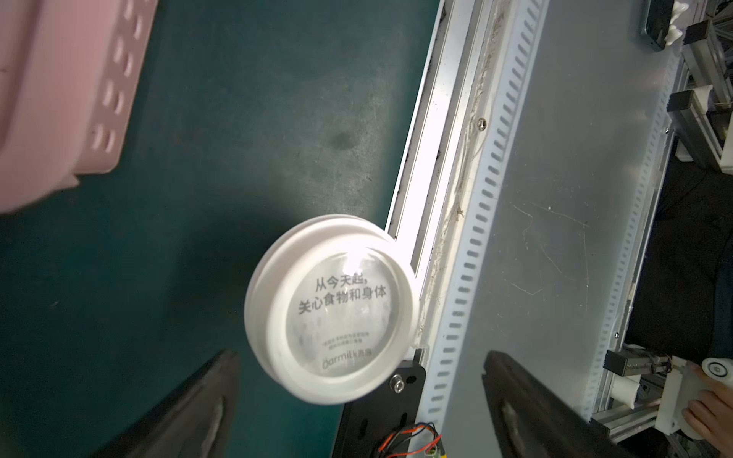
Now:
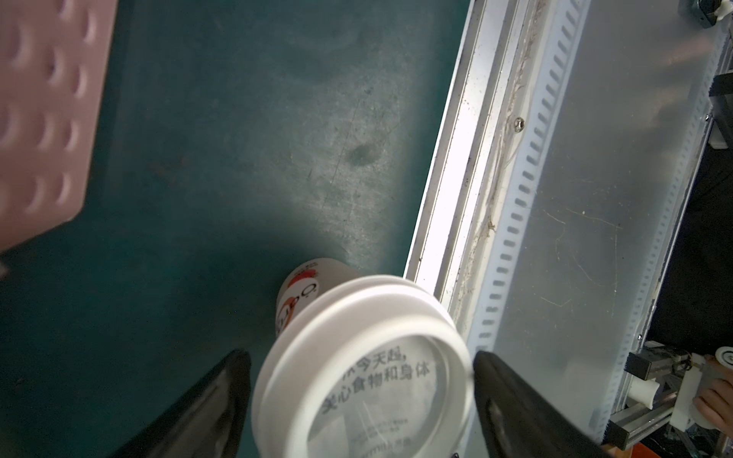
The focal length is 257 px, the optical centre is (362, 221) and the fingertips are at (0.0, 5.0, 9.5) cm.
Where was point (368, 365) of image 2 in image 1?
[336, 283]
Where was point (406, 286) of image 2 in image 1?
[368, 223]
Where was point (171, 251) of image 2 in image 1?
[182, 207]
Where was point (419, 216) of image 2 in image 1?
[394, 199]
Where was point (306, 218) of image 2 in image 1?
[295, 190]
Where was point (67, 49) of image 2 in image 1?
[124, 37]
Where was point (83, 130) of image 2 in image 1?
[126, 101]
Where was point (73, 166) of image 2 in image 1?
[117, 127]
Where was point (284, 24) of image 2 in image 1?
[281, 33]
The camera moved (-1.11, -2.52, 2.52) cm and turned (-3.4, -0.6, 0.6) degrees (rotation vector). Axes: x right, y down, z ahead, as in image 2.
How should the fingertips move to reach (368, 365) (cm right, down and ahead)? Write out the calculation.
In image 1: (336, 283)
Lens distortion: small
With the camera's turn undone = (336, 283) rotated by (3.4, 0.6, -0.6) degrees = (340, 267)
Disparity in y = 267 − 365 = -98 px
Pixels from centre = 267 − 221 = 46 px
Depth = (focal length × move down − pixels from centre × move ahead) ÷ disparity = (257 × (-2.52) − 46 × 2.52) ÷ (-98) = (-647.64 − 115.92) ÷ (-98) = -763.56 ÷ (-98) = 7.8 cm
Right of the camera ≈ 0.2 cm
Down from the camera ≈ 4.1 cm
Offset = (right, down, depth) − fingertips = (0.2, 4.1, 7.8) − (0.0, 5.0, 9.5) = (0.2, -0.9, -1.7) cm
Between the fingers? maybe
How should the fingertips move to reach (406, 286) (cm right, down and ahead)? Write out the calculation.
In image 1: (368, 223)
Lens distortion: small
With the camera's turn undone = (368, 223) rotated by (3.4, 0.6, -0.6) degrees = (371, 208)
Disparity in y = 208 − 286 = -78 px
Pixels from centre = 208 − 221 = -13 px
Depth = (focal length × move down − pixels from centre × move ahead) ÷ disparity = (257 × (-2.52) − (-13) × 2.52) ÷ (-78) = (-647.64 − (-32.76)) ÷ (-78) = -614.88 ÷ (-78) = 7.9 cm
Right of the camera = (x − centre x) × depth ÷ focal length = (406 − 362) × 7.9 ÷ 257 = 1.4 cm
Down from the camera = (y − centre y) × depth ÷ focal length = (286 − 221) × 7.9 ÷ 257 = 2.0 cm
Offset = (right, down, depth) − fingertips = (1.4, 2.0, 7.9) − (0.0, 5.0, 9.5) = (1.4, -3.0, -1.6) cm
Between the fingers? no
